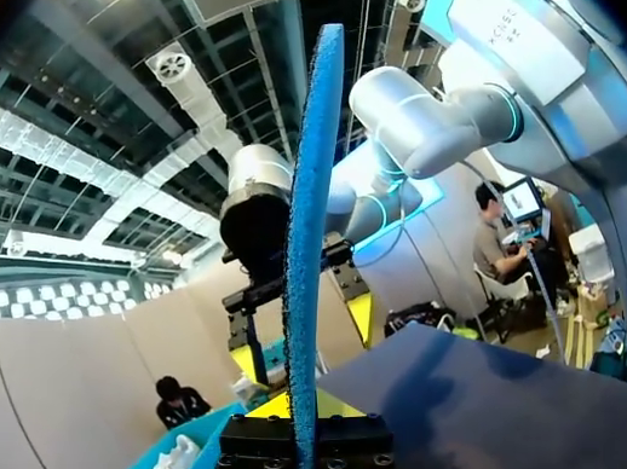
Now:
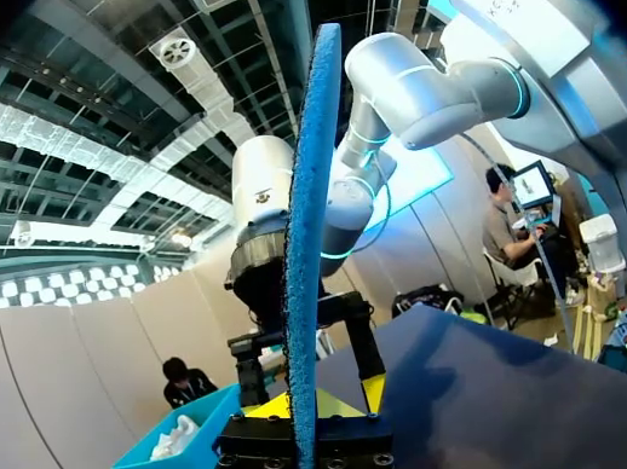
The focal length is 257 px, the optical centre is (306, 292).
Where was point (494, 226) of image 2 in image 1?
[484, 242]
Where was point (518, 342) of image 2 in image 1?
[511, 356]
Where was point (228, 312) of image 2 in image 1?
[221, 332]
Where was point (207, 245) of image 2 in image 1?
[198, 263]
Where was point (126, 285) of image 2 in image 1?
[117, 301]
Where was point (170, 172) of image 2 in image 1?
[162, 188]
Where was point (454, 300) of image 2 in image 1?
[446, 317]
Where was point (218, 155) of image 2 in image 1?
[210, 172]
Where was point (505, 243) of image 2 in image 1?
[495, 258]
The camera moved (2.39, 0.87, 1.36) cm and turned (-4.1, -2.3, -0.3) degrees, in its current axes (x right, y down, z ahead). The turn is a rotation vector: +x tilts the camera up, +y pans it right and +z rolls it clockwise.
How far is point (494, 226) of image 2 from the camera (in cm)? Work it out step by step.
In image 1: (484, 242)
Lens distortion: too large to triangulate
Depth by eye ≈ 139.0 cm
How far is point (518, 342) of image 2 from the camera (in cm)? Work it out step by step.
In image 1: (511, 356)
Lens distortion: too large to triangulate
Depth by eye ≈ 35.2 cm
